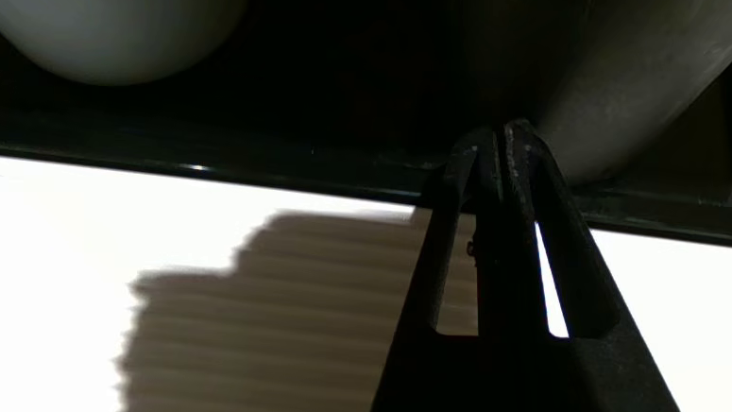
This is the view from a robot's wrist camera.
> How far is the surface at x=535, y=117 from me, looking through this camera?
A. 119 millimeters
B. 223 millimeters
A.
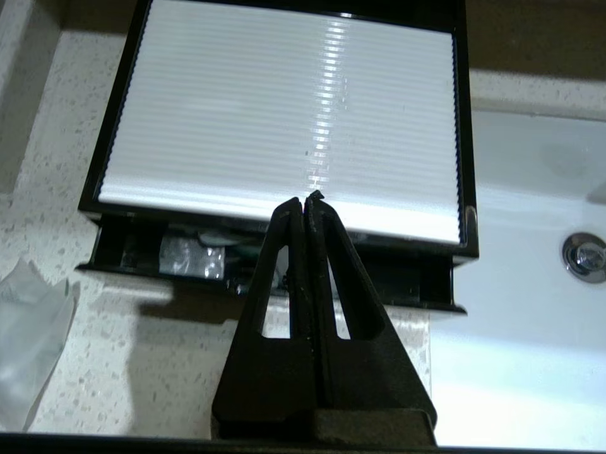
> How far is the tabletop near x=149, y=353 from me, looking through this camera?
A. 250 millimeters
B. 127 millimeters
A.
